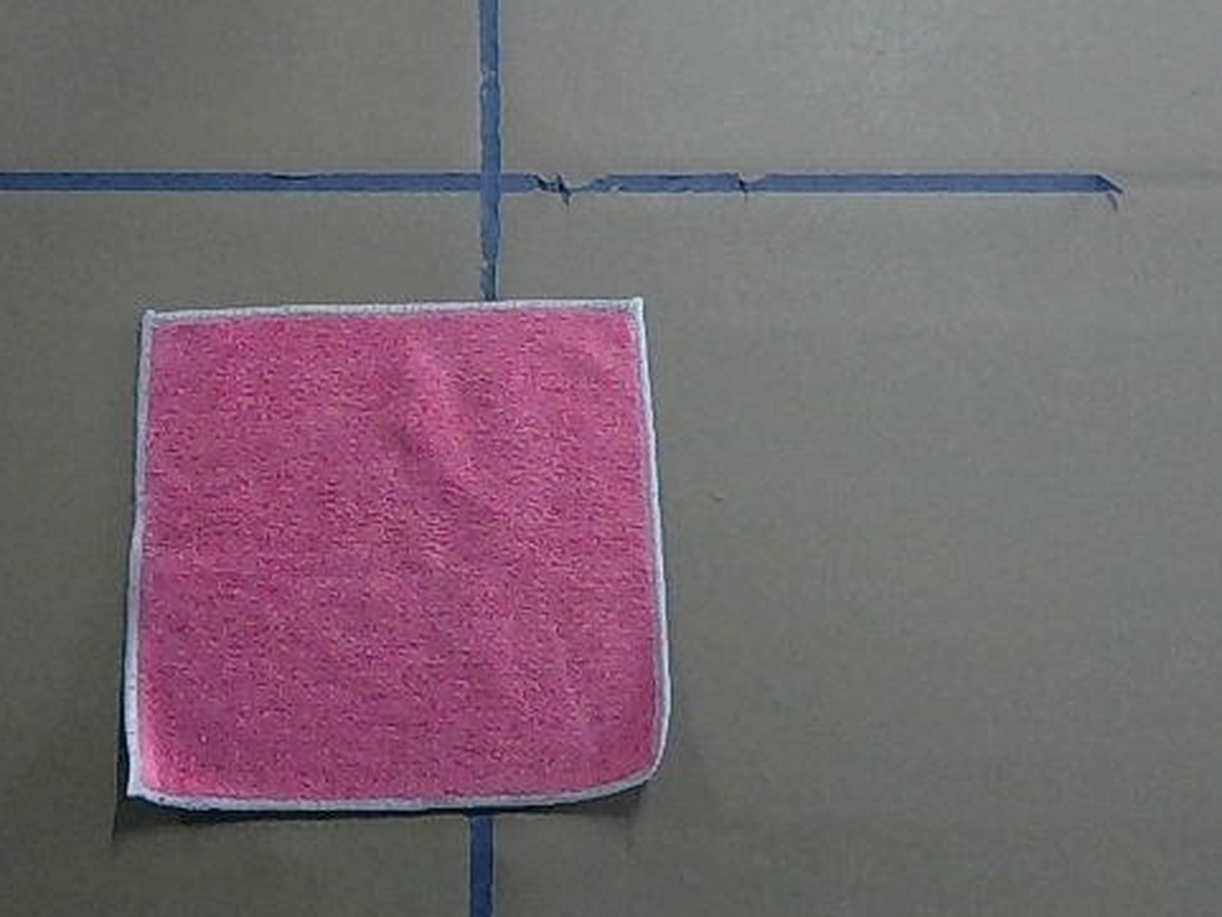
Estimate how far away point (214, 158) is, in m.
0.901
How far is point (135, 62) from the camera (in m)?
0.923
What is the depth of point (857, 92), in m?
0.916
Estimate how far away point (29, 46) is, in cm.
92.4
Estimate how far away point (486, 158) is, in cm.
90.2
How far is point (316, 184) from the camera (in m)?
0.896
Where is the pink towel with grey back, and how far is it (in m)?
(382, 555), 0.825 m
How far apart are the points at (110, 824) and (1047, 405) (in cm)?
47.9
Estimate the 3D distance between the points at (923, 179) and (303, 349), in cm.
32.3
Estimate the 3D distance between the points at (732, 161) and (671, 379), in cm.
12.3
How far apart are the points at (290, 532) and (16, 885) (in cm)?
19.5
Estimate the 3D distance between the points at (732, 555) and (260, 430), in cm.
23.1
